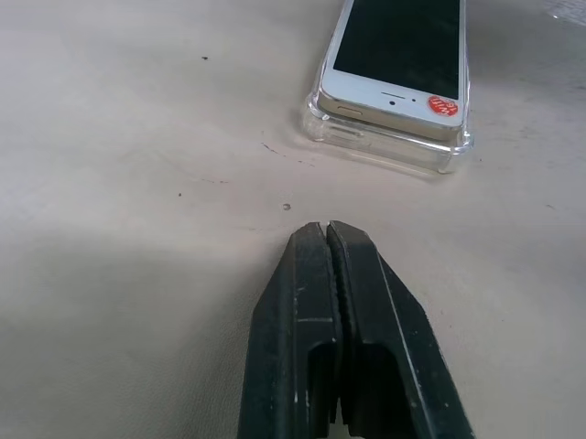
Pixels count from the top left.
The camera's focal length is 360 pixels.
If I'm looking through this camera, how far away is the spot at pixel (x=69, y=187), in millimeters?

Roughly 114 millimetres

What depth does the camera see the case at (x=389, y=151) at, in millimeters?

Roughly 123 millimetres

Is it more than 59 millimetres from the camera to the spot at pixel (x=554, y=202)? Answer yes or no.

Yes

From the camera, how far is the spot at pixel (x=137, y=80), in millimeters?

Roughly 126 millimetres

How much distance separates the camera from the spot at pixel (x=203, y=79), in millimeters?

Roughly 132 millimetres

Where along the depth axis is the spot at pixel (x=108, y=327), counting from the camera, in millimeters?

Roughly 92 millimetres

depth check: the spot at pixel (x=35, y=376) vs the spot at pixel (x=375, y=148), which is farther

The spot at pixel (x=375, y=148)

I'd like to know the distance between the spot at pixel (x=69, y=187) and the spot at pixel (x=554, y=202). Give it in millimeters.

Roughly 160 millimetres

